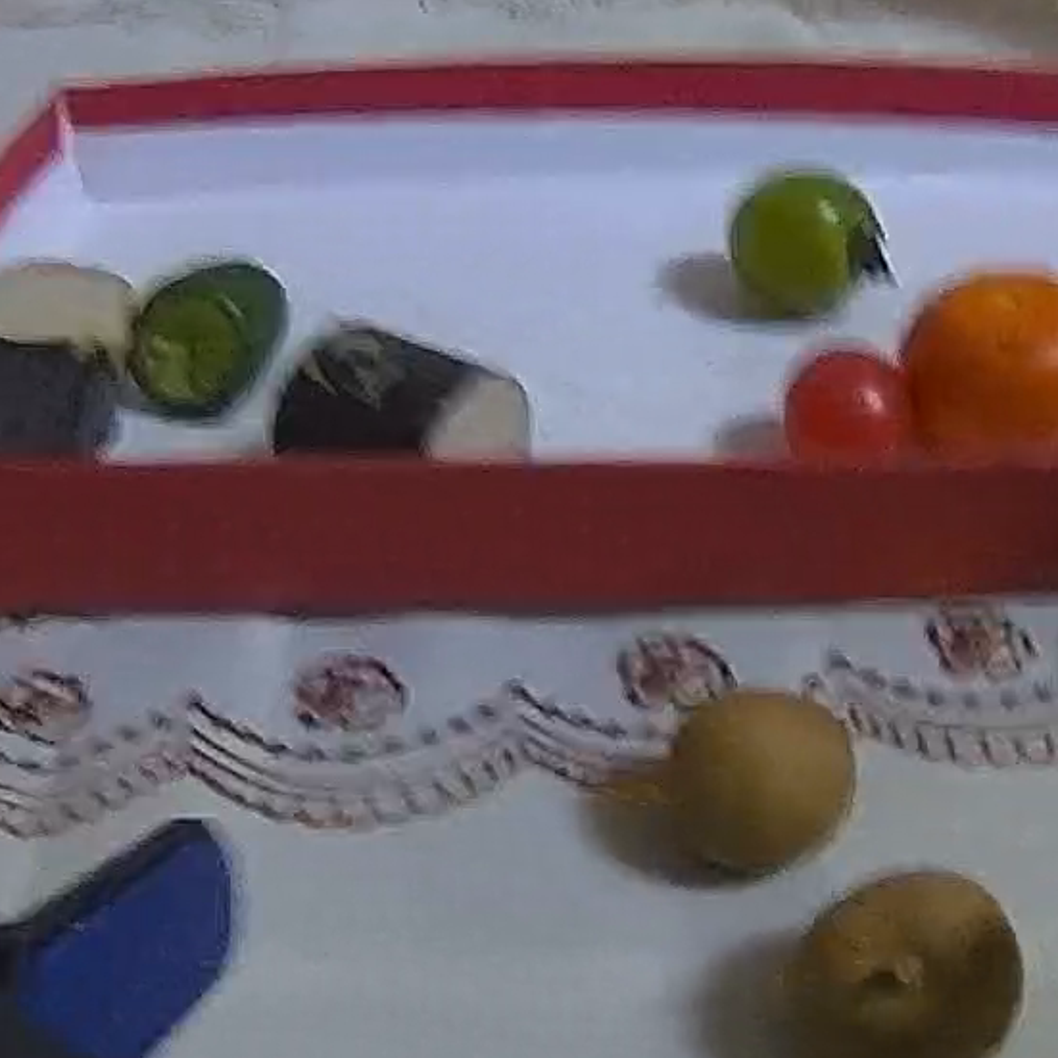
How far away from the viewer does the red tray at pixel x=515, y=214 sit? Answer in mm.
365 millimeters.
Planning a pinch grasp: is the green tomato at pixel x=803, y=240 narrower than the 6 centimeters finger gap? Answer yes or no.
Yes.
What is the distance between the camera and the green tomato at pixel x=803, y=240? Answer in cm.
31.2 centimeters.
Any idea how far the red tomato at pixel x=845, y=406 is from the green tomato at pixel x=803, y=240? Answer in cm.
6.3 centimeters.
